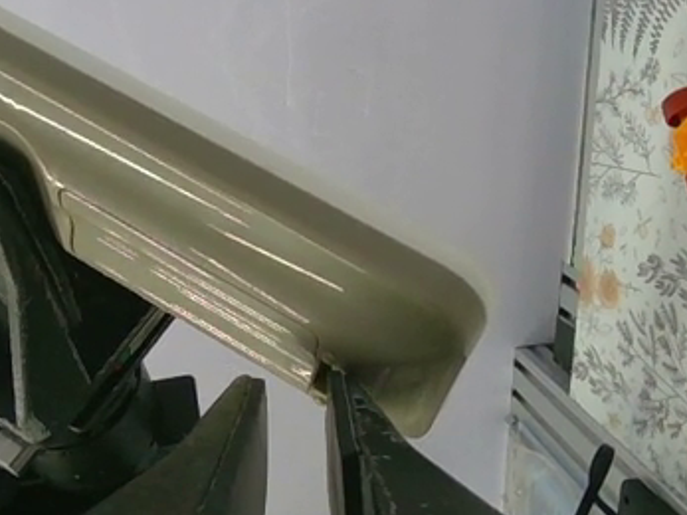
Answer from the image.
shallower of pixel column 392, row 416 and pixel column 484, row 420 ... pixel column 392, row 416
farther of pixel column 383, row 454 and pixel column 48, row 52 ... pixel column 48, row 52
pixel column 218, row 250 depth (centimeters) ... 15
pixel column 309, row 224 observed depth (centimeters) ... 14
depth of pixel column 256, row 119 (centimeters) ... 69
